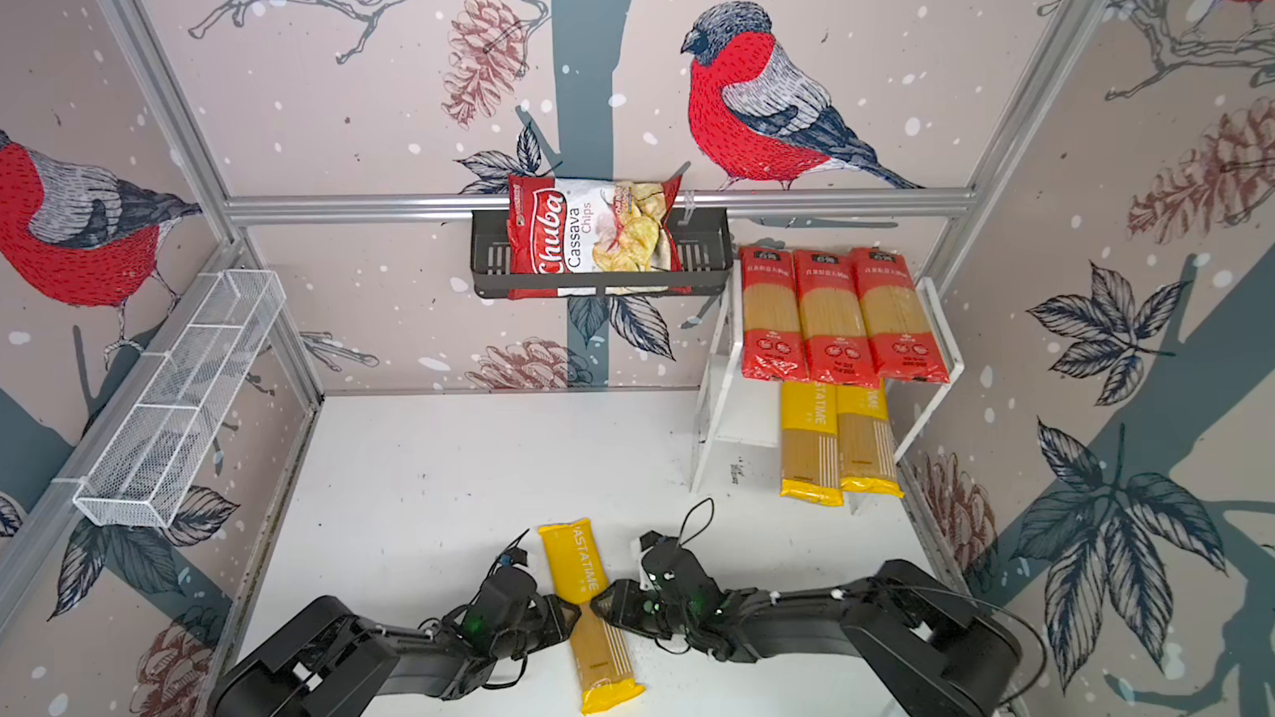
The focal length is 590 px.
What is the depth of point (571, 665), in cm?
86.7
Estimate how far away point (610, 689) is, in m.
0.825
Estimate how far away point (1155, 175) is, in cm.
65.8
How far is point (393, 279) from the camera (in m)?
1.082
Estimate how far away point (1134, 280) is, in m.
0.689
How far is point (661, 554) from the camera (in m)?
0.754
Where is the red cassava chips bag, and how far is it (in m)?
(614, 225), 0.886 m
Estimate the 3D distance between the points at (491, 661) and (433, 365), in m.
0.696
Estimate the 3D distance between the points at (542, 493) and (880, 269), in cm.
66.1
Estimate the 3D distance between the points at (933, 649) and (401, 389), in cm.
106.4
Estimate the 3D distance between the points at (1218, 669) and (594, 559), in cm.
72.2
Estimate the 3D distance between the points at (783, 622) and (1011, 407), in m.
0.584
